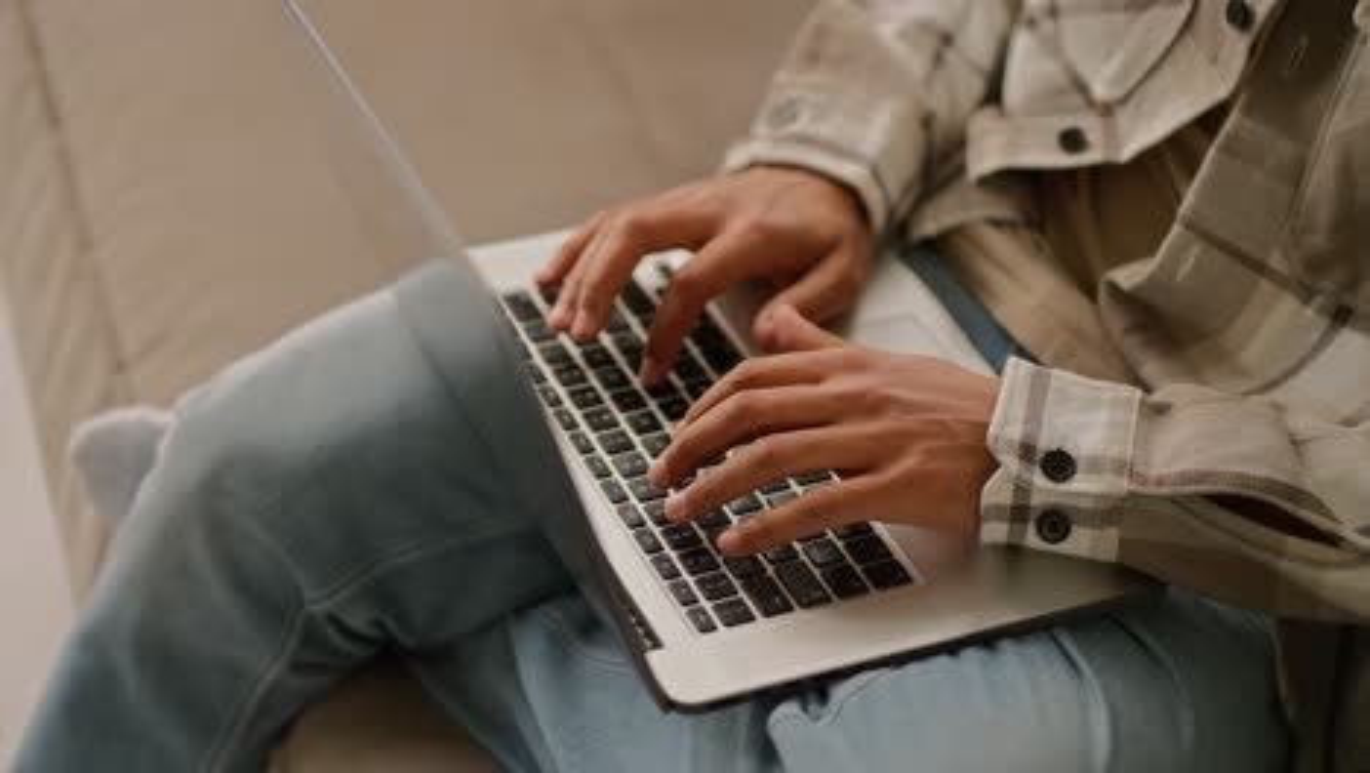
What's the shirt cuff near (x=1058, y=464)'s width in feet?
0.2 ft

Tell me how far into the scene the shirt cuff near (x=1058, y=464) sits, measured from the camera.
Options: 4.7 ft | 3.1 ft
4.7 ft

